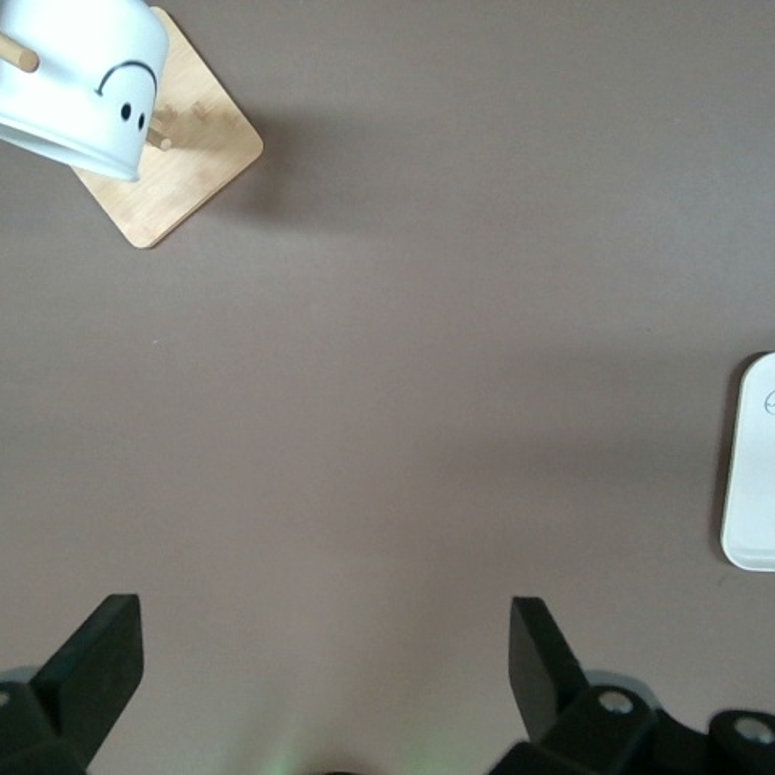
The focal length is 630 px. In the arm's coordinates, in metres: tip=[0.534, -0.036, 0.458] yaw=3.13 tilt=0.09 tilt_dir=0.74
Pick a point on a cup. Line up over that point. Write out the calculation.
Cup: pixel (78, 112)
Going straight down, the gripper lands at: (385, 387)
Gap right in the picture ≈ -0.143 m
Gap up in the picture ≈ 0.182 m
Picture right, in the arm's axes = (cos(yaw), sin(yaw)) = (cos(3.13), sin(3.13)) = (-1.000, 0.012)
Picture up, in the arm's axes = (-sin(yaw), cos(yaw)) = (-0.012, -1.000)
Move = gap right * picture right + gap up * picture up = -0.143 * (-1.000, 0.012) + 0.182 * (-0.012, -1.000) = (0.141, -0.184) m
New position = tip + move = (0.534, -0.036) + (0.141, -0.184) = (0.675, -0.220) m
Length of the move = sqrt(0.141^2 + (-0.184)^2) = 0.232 m
Lined up to begin with (within 0.02 m)? 0.232 >= 0.02, so no
